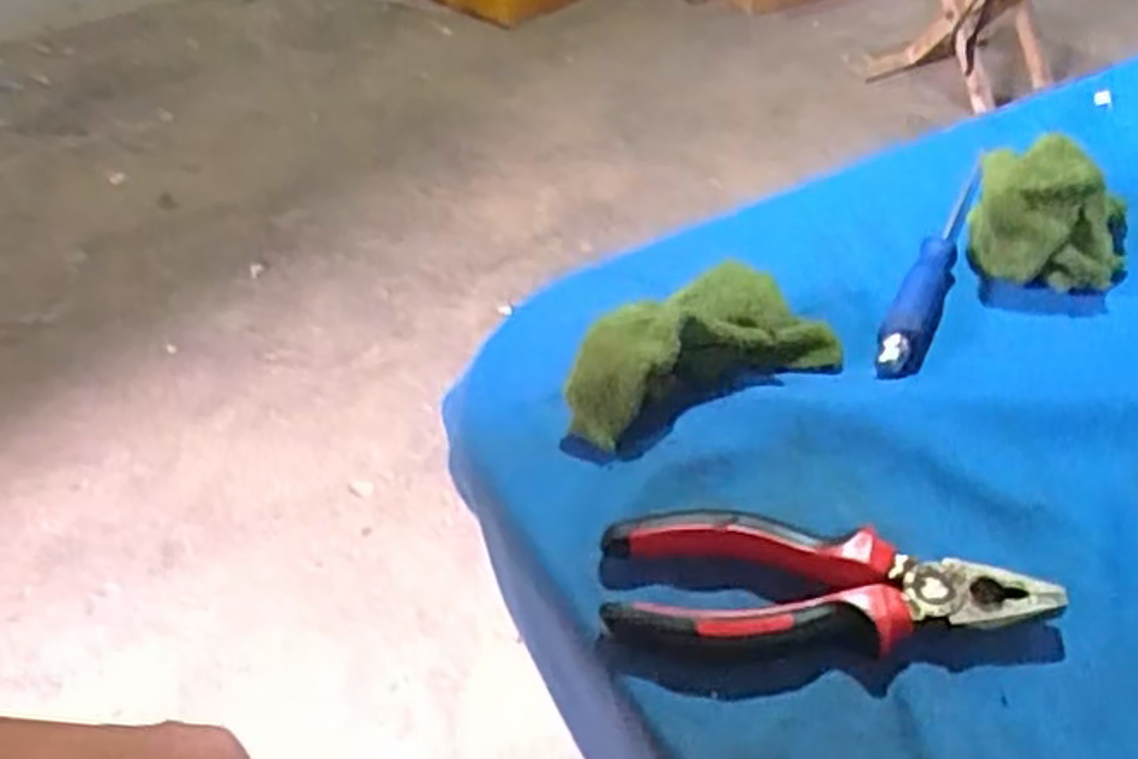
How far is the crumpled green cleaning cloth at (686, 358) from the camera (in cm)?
47.0
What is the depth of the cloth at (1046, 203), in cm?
53.5
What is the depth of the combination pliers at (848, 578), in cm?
39.1
